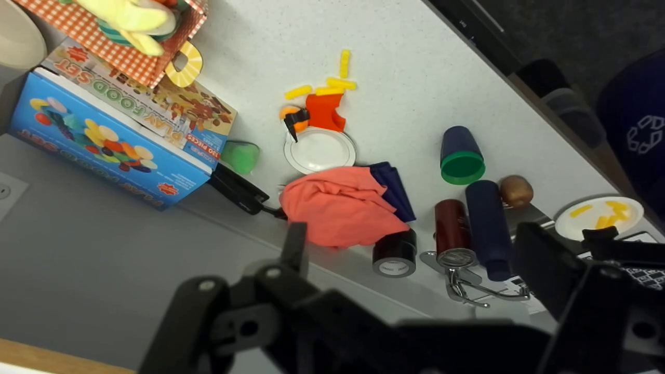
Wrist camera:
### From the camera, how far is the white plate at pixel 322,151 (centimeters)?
80.6 cm.

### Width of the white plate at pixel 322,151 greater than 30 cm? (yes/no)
No.

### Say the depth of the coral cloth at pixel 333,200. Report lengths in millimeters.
876 mm.

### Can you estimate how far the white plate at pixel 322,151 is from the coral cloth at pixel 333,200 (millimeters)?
130 mm.

